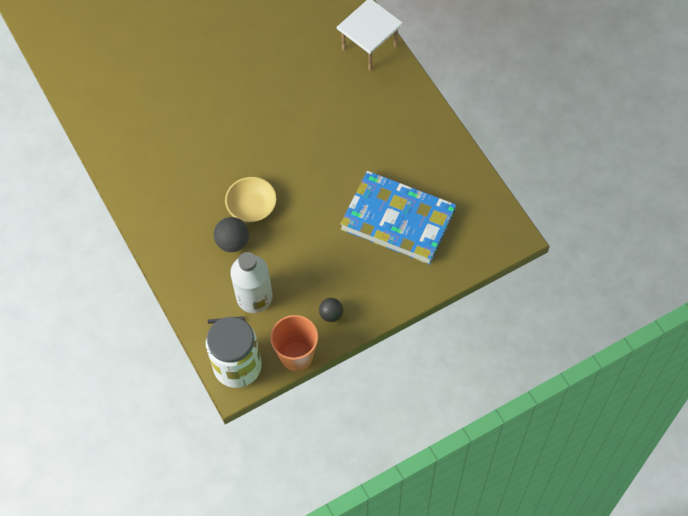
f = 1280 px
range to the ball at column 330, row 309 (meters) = 2.21
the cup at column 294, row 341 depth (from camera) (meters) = 2.22
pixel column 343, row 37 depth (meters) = 2.45
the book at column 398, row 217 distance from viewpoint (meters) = 2.30
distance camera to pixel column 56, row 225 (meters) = 3.25
